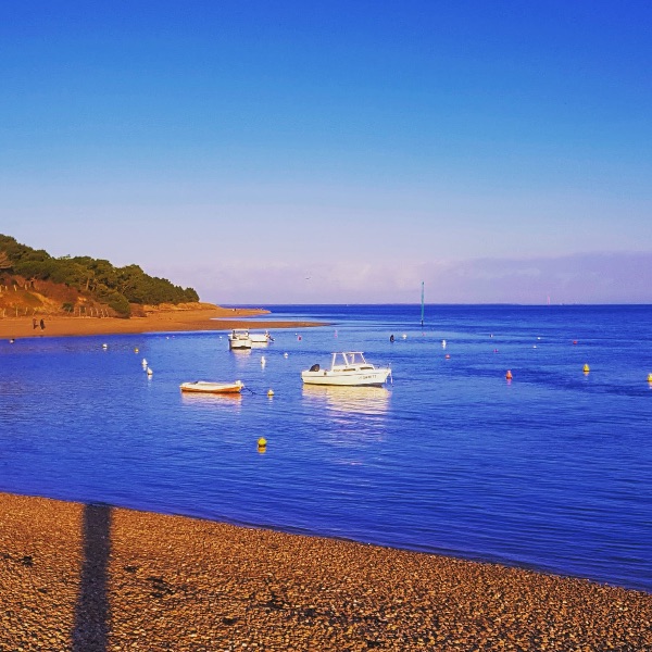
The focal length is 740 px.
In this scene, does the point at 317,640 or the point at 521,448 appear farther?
the point at 521,448

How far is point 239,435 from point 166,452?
179 inches

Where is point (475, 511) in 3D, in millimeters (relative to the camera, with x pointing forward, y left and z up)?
(18891, -3794, -4704)

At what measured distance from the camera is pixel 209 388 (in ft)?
150

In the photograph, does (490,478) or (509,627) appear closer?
(509,627)

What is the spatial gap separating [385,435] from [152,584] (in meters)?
20.1

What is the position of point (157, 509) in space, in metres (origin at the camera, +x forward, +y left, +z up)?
(19.23, 4.37, -4.73)

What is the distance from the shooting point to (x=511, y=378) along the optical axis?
55.2 m

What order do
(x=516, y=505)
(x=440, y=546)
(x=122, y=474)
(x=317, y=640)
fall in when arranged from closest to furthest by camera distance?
(x=317, y=640) < (x=440, y=546) < (x=516, y=505) < (x=122, y=474)

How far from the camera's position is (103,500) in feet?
66.0

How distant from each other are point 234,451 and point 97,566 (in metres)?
14.6

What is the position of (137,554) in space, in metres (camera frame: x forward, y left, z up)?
(14.02, 3.55, -4.31)

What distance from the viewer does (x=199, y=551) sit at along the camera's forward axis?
47.2 feet

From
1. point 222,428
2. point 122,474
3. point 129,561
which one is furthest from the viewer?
point 222,428

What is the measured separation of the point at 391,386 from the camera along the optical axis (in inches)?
2009

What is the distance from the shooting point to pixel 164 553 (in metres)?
14.2

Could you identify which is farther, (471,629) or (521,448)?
(521,448)

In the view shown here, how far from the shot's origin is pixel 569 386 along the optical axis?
5097 centimetres

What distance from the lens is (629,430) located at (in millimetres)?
32375

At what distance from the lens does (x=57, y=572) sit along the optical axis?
12.6 m

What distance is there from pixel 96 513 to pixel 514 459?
1475 cm

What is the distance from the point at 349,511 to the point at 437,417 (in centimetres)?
1829

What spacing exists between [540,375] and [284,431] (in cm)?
3217
